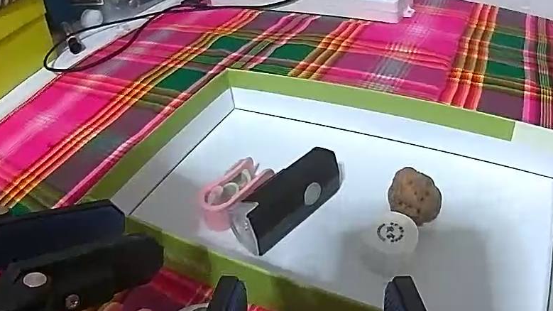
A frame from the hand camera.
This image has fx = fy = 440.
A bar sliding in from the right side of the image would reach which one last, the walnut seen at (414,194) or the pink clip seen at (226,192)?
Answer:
The pink clip.
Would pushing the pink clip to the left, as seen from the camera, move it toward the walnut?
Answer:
No.
